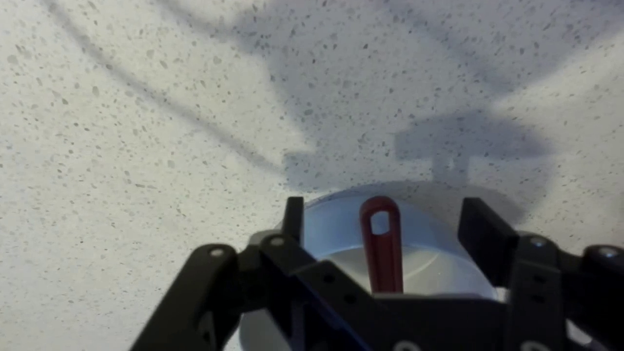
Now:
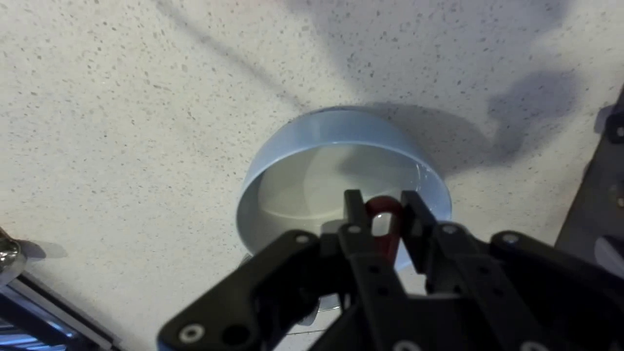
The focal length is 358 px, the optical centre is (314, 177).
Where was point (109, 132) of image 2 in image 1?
[87, 237]
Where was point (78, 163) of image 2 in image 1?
[51, 272]
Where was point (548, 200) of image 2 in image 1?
hidden
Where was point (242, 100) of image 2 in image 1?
[239, 191]
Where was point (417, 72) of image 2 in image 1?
[438, 148]
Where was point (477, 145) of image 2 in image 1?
[510, 217]
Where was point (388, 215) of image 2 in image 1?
moved
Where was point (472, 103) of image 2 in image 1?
[502, 174]
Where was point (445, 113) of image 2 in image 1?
[472, 187]
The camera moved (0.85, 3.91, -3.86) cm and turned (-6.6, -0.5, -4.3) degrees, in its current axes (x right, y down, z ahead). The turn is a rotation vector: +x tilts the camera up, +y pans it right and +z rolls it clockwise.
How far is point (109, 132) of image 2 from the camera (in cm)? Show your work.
Match in image 1: (87, 237)
Lens distortion: small
Without the rotation = (87, 237) rotated by (6.6, 0.5, 4.3) degrees = (91, 178)
Shift in y = 178 - 132 = 46 px
Pixels from centre = 178 - 177 = 1 px
Depth = (focal length × move down - pixels from centre × move ahead) / shift = (358 × 3.91 - 1 × (-3.86)) / 46 = (1399.78 - (-3.86)) / 46 = 1403.64 / 46 = 30.5 cm
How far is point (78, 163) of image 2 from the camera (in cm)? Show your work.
Match in image 1: (51, 272)
Lens distortion: small
Without the rotation = (51, 272) rotated by (6.6, 0.5, 4.3) degrees = (56, 209)
Shift in y = 209 - 163 = 46 px
Pixels from centre = 209 - 177 = 32 px
Depth = (focal length × move down - pixels from centre × move ahead) / shift = (358 × 3.91 - 32 × (-3.86)) / 46 = (1399.78 - (-123.52)) / 46 = 1523.3 / 46 = 33.1 cm
